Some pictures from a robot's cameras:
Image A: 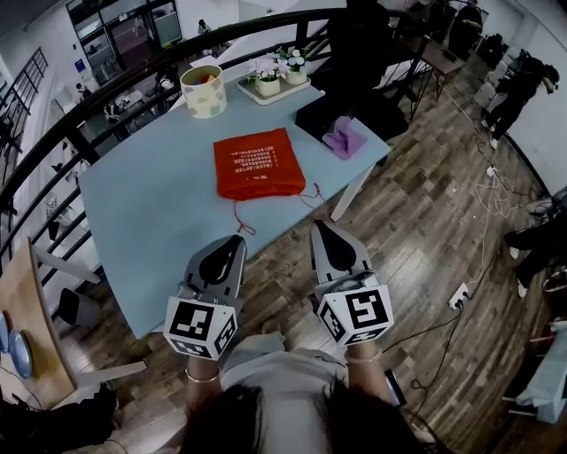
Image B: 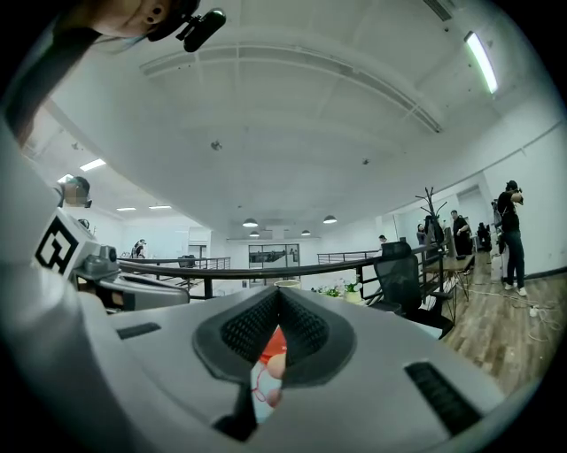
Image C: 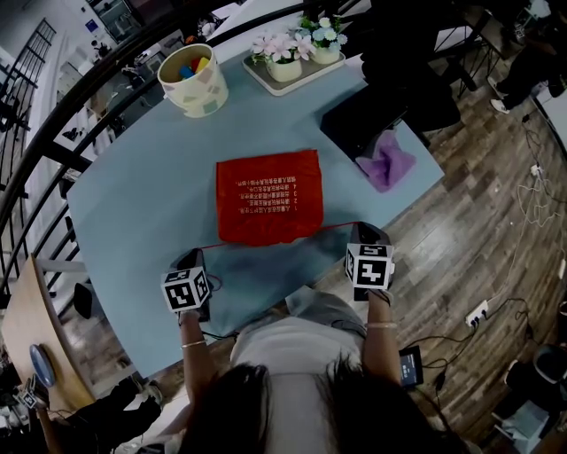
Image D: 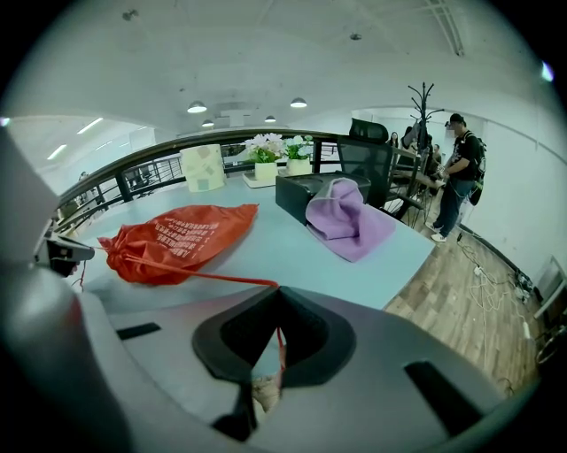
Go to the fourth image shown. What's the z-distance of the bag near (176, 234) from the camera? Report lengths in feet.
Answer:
about 0.7 feet
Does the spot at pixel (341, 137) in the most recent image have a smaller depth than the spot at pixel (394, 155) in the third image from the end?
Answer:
yes
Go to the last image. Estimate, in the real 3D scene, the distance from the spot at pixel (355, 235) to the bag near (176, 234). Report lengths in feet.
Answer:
about 1.1 feet
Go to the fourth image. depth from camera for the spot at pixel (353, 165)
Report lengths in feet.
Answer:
about 2.9 feet
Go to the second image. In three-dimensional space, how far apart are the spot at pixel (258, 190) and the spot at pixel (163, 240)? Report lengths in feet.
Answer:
about 14.2 feet
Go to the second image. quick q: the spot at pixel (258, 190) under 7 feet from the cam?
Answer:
no
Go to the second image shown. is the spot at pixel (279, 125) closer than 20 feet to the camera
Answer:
yes
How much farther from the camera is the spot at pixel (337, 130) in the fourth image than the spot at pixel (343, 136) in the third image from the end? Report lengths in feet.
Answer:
4.5 feet
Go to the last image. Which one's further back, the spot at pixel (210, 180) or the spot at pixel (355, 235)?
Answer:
the spot at pixel (210, 180)
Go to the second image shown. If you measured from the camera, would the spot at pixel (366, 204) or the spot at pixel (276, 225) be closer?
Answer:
the spot at pixel (366, 204)
